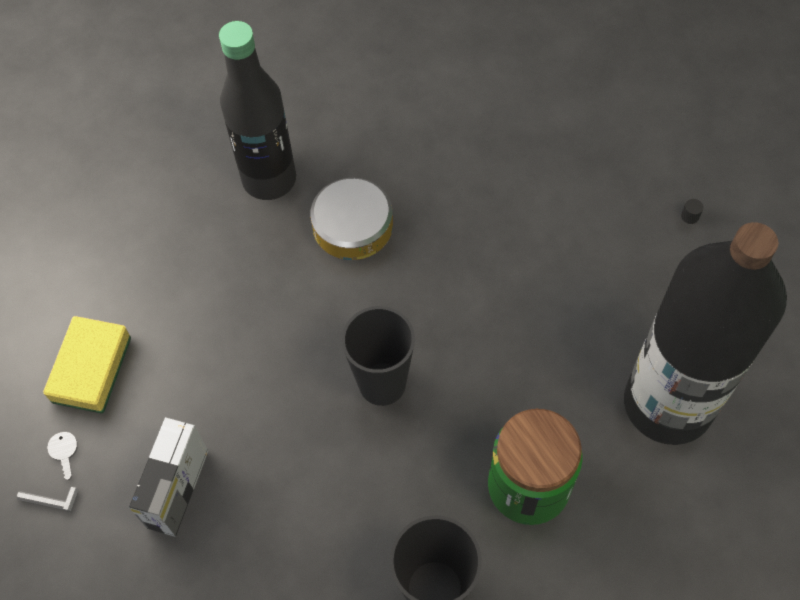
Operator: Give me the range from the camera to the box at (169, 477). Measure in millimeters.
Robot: about 950mm
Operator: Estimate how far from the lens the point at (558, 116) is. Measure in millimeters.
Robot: about 1206mm
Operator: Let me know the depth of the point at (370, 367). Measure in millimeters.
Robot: about 1067mm
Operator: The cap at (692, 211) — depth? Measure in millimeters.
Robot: about 1123mm
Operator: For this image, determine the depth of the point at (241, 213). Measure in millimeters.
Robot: about 1156mm
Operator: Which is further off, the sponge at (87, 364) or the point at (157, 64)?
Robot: the point at (157, 64)
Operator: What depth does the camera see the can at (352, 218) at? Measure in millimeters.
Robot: about 1110mm
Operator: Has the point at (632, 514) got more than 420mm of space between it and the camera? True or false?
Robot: true
